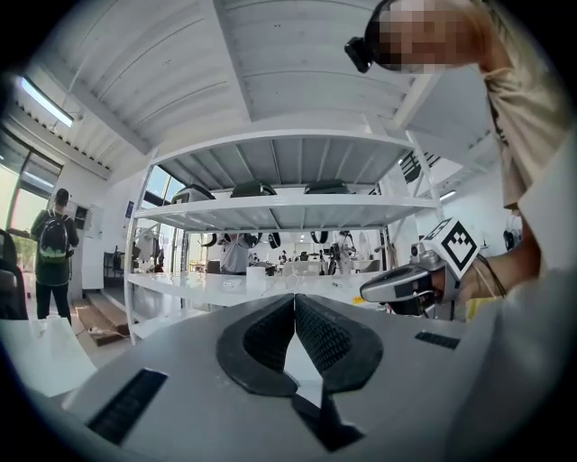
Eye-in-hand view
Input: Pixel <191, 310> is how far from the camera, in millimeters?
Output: ~1012 millimeters
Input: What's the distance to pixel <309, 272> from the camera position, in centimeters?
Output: ~138.5 centimeters
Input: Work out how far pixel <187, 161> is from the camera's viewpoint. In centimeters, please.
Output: ~80.8 centimeters
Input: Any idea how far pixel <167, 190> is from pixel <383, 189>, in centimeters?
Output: ~601.1 centimeters
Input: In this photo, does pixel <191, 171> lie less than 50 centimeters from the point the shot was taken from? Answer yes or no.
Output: No
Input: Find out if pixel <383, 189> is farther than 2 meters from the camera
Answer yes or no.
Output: No
